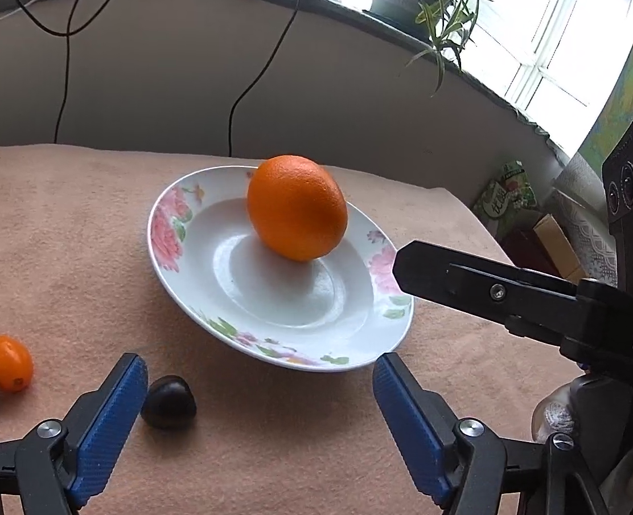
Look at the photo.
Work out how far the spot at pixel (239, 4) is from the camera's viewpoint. 0.337 metres
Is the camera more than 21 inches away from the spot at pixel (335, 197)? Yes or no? no
